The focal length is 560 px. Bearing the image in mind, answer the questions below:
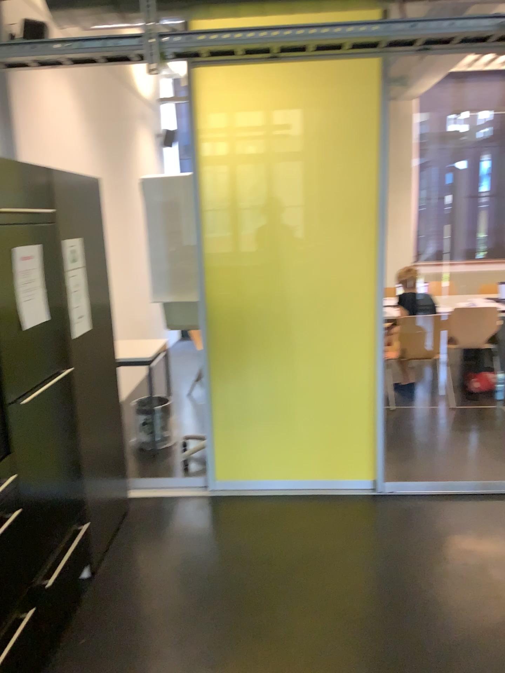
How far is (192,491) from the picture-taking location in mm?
3422

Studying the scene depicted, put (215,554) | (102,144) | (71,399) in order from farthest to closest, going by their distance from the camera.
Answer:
(102,144)
(215,554)
(71,399)

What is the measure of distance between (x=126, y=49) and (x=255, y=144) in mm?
930

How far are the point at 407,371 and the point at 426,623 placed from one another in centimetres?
273

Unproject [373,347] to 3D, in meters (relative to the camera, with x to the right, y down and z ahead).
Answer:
(0.70, 0.10, 3.19)

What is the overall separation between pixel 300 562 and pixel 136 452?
5.71 ft

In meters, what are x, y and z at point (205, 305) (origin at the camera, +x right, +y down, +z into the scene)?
(-0.27, -0.14, 3.23)

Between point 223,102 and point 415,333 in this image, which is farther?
point 415,333

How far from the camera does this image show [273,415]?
3365 mm

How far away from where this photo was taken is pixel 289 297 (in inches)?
127

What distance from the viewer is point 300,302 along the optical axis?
3219 millimetres

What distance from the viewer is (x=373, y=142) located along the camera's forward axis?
118 inches

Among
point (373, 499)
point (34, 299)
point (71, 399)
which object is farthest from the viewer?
point (373, 499)

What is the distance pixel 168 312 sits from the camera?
3.87 m

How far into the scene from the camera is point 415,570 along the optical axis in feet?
8.52

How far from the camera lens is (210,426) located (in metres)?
3.40

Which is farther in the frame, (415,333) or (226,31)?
(415,333)

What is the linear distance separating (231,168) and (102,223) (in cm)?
128

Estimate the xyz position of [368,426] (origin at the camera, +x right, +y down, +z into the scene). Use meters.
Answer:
(0.69, 0.57, 3.31)

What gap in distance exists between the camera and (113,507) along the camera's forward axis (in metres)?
3.06

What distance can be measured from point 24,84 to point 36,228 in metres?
1.82

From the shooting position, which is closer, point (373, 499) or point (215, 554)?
point (215, 554)

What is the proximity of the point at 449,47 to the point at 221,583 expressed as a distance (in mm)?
2554
